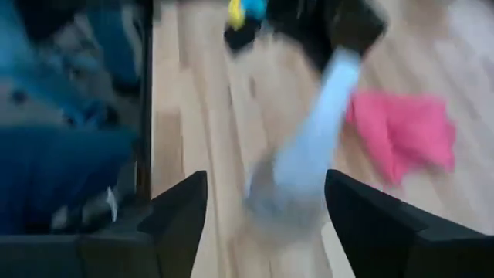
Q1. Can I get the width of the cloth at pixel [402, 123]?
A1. About 13.6 centimeters across.

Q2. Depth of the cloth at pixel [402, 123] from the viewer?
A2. Approximately 37.0 centimeters.

